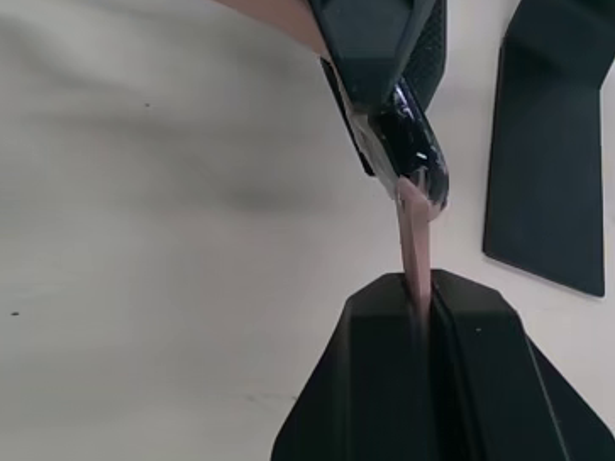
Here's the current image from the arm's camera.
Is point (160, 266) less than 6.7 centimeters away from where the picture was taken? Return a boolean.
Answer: false
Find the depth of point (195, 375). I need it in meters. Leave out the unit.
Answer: 0.154
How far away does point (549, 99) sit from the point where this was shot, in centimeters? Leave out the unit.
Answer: 24.2
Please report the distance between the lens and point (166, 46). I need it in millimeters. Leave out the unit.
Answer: 181
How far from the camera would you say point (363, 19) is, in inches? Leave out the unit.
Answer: 3.8
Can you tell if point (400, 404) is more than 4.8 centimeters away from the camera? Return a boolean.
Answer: true
